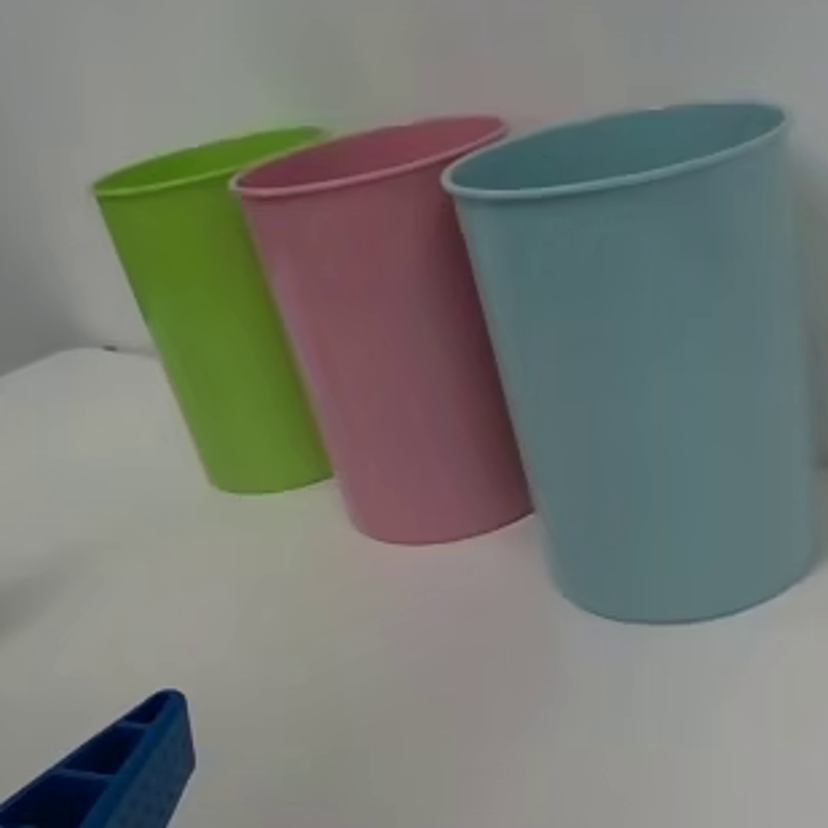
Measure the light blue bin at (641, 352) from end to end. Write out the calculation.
True size ≈ 27.3 cm
Edge pixels: (610, 116), (688, 621)
Apparent size = sqrt((688 - 610)^2 + (621 - 116)^2) = 511 px
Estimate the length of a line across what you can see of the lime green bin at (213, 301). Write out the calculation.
True size ≈ 24.8 cm
Edge pixels: (208, 144), (214, 484)
Apparent size = sqrt((214 - 208)^2 + (484 - 144)^2) = 340 px
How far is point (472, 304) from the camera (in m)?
0.565
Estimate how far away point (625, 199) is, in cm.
42.2
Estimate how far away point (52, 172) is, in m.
1.009
